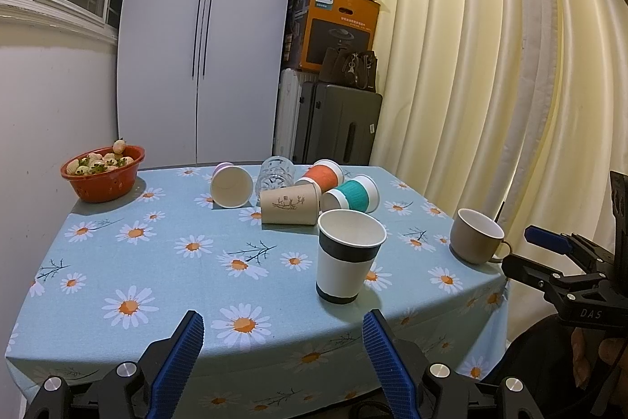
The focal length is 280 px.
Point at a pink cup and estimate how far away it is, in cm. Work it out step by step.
Pixel: (232, 183)
Endpoints: (231, 163), (231, 208)
Size in the image = 208 − 163 = 45 px
Real size ≈ 7.9 cm
Distance = focal length × real size ÷ size in the image = 280 × 7.9 ÷ 45 = 49.2 cm
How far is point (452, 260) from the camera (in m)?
0.424
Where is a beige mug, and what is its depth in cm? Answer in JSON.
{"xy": [474, 234], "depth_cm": 38.5}
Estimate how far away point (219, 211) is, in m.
0.469
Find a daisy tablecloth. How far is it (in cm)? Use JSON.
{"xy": [174, 267], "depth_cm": 33.9}
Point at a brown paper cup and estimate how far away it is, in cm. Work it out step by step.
Pixel: (290, 207)
Endpoints: (260, 202), (319, 202)
Size in the image = 319 − 260 = 59 px
Real size ≈ 9.1 cm
Distance = focal length × real size ÷ size in the image = 280 × 9.1 ÷ 59 = 43.2 cm
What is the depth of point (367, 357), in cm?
35.6
